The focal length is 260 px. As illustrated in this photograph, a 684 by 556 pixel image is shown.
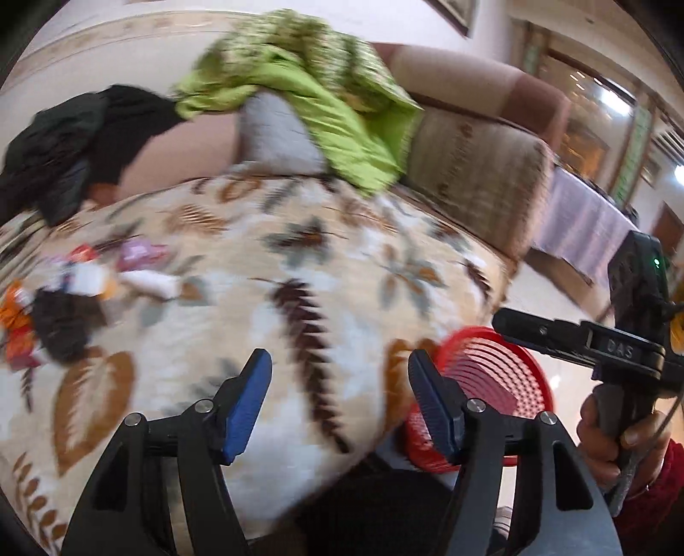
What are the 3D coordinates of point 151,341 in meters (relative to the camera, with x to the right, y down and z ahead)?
(-0.209, 0.062, 0.232)

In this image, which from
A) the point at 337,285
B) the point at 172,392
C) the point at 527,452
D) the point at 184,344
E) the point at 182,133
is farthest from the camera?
the point at 182,133

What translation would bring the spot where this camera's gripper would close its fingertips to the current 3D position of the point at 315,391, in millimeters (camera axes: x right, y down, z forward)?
(-24, 70, 113)

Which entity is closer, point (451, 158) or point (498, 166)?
point (498, 166)

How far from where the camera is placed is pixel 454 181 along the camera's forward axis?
644mm

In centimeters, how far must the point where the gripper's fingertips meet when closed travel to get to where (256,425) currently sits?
13.9

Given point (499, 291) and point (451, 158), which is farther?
point (451, 158)

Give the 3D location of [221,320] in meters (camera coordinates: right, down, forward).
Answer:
(-0.137, 0.041, 0.280)

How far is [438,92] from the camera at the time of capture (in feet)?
2.016

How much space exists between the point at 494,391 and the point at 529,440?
1.206 feet

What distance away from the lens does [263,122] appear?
599mm

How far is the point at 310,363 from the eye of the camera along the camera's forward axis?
0.866 feet

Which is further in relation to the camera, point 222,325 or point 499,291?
point 499,291

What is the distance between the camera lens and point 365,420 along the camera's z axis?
0.794 feet

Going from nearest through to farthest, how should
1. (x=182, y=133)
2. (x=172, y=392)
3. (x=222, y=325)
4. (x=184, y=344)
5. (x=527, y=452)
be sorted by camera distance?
(x=527, y=452), (x=172, y=392), (x=184, y=344), (x=222, y=325), (x=182, y=133)

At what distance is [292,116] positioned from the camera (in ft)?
2.067

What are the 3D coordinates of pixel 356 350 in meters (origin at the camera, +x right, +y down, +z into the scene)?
(0.018, 0.073, 0.291)

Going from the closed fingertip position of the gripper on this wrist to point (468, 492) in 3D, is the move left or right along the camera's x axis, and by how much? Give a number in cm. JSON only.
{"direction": "right", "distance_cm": 2.9}

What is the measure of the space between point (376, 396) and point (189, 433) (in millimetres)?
231

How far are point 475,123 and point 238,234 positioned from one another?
2.286ft

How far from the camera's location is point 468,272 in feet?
1.556

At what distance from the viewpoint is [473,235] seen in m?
0.624

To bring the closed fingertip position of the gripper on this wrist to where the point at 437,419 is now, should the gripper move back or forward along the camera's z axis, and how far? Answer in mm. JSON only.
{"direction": "back", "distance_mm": 55}

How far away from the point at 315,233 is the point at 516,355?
400 mm

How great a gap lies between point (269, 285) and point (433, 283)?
0.256 meters

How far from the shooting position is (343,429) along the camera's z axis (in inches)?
9.00

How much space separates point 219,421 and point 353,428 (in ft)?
0.649
